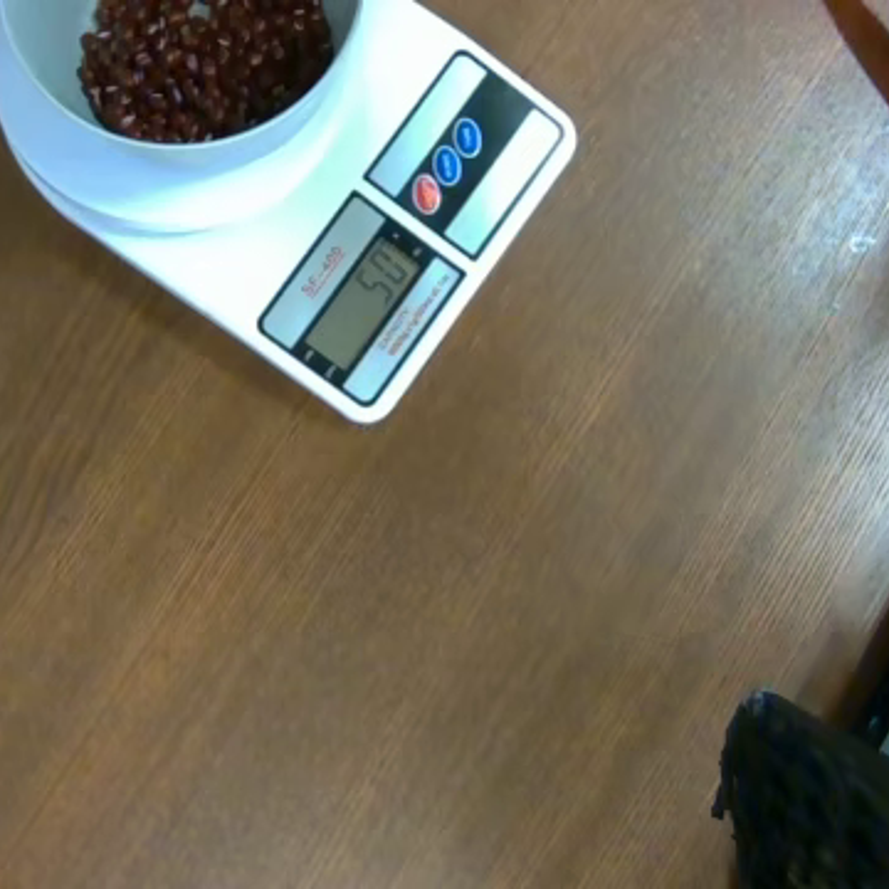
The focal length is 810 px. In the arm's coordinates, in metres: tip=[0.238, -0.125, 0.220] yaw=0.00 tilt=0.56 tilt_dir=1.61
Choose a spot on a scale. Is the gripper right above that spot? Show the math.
Scale: at (339, 255)
Where the gripper would land: (374, 590)
Gap right in the image ≈ -0.015 m
Gap up in the image ≈ 0.132 m
Image right, in the arm's axes = (cos(yaw), sin(yaw)) = (cos(0.00), sin(0.00)) = (1.000, 0.000)
Image up, in the arm's axes = (-sin(yaw), cos(yaw)) = (0.000, 1.000)
Move = gap right * image right + gap up * image up = -0.015 * (1.000, 0.000) + 0.132 * (0.000, 1.000) = (-0.015, 0.132) m
Goal = tip + move = (0.238, -0.125) + (-0.015, 0.132) = (0.223, 0.007) m
Distance to move = sqrt((-0.015)^2 + 0.132^2) = 0.133 m
Lined up (within 0.02 m)? 0.133 >= 0.02, so no
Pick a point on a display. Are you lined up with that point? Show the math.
Display: at (376, 285)
Where the gripper would land: (374, 590)
Gap right in the image ≈ -0.001 m
Gap up in the image ≈ 0.121 m
Image right, in the arm's axes = (cos(yaw), sin(yaw)) = (cos(0.00), sin(0.00)) = (1.000, 0.000)
Image up, in the arm's axes = (-sin(yaw), cos(yaw)) = (0.000, 1.000)
Move = gap right * image right + gap up * image up = -0.001 * (1.000, 0.000) + 0.121 * (0.000, 1.000) = (-0.001, 0.121) m
Goal = tip + move = (0.238, -0.125) + (-0.001, 0.121) = (0.237, -0.004) m
Distance to move = sqrt((-0.001)^2 + 0.121^2) = 0.121 m
Lined up (within 0.02 m)? 0.121 >= 0.02, so no
